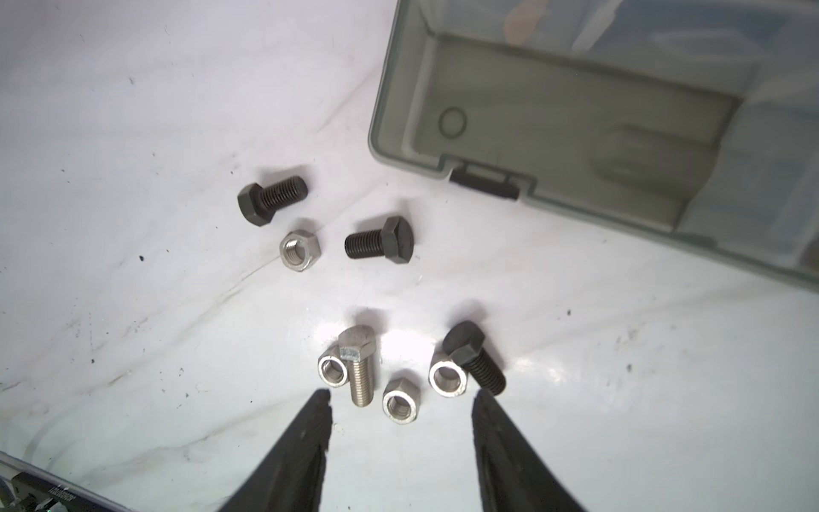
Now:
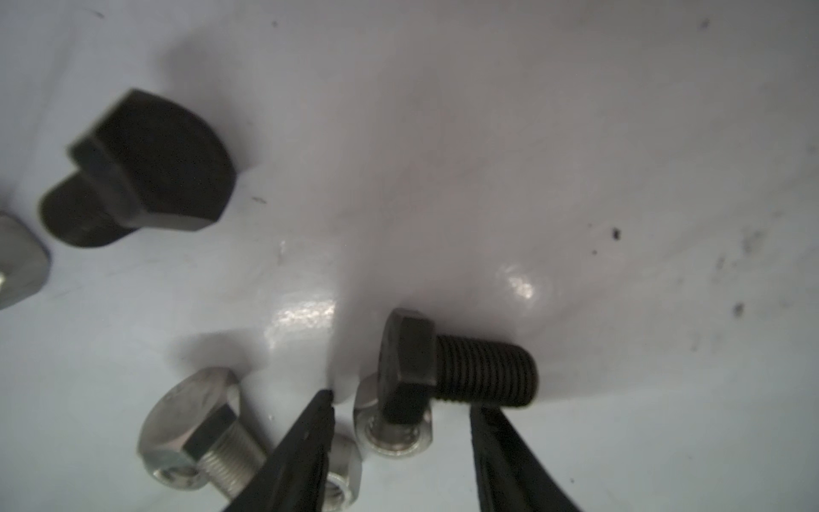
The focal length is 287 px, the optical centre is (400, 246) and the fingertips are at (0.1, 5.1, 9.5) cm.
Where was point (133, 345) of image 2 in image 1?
[333, 303]
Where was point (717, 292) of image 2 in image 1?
[617, 355]
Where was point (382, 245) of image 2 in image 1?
[463, 289]
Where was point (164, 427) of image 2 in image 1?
[350, 340]
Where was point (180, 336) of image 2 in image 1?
[356, 305]
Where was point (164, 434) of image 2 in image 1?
[351, 343]
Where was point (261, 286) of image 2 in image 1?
[403, 292]
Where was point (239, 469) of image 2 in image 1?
[363, 381]
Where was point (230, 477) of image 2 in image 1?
[360, 384]
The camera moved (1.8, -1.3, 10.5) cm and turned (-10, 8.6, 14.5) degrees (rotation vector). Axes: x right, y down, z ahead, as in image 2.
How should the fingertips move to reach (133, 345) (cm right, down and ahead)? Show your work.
Match in image 1: (333, 303)
Lens distortion: small
Without the rotation = (333, 303) rotated by (10, -8.6, -14.5) degrees = (299, 275)
Parallax in x = 299 - 133 = 166 px
Pixels from centre = 299 - 400 = -101 px
Depth = (focal length * move right - pixels from centre * move ahead) / parallax = (287 * 1.8 - (-101) * 10.5) / 166 = (516.6 - (-1060.5)) / 166 = 1577.1 / 166 = 9.5 cm
Right of the camera ~ -8.9 cm
Down from the camera ~ 3.1 cm
Offset = (right, down, depth) - fingertips = (-8.9, 3.1, 9.5) - (0.1, 5.1, 9.5) = (-9.0, -2.0, 0.0) cm
Would the fingertips close on that exact spot? no
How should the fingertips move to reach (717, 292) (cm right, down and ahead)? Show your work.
Match in image 1: (617, 355)
Lens distortion: small
Without the rotation = (617, 355) rotated by (10, -8.6, -14.5) degrees = (562, 249)
Parallax in x = 562 - 717 = -155 px
Pixels from centre = 562 - 400 = 162 px
Depth = (focal length * move right - pixels from centre * move ahead) / parallax = (287 * 1.8 - 162 * 10.5) / (-155) = (516.6 - 1701) / (-155) = -1184.4 / (-155) = 7.6 cm
Right of the camera = (x - centre x) * depth / focal length = (717 - 400) * 7.6 / 287 = 8.4 cm
Down from the camera = (y - centre y) * depth / focal length = (292 - 246) * 7.6 / 287 = 1.2 cm
Offset = (right, down, depth) - fingertips = (8.4, 1.2, 7.6) - (0.1, 5.1, 9.5) = (8.3, -3.9, -1.9) cm
Would the fingertips close on that exact spot? no
